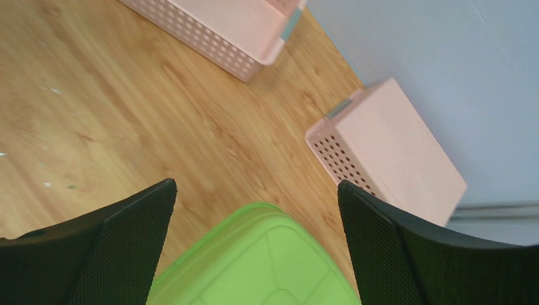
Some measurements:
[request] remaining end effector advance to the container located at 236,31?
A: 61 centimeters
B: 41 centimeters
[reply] B
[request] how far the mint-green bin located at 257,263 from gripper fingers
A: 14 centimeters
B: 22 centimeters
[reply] B
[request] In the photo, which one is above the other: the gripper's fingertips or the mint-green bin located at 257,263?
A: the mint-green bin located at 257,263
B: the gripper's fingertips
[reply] B
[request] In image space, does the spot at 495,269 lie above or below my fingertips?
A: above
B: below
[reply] B
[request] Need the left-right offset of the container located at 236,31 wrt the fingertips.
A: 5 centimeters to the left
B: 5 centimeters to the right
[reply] A
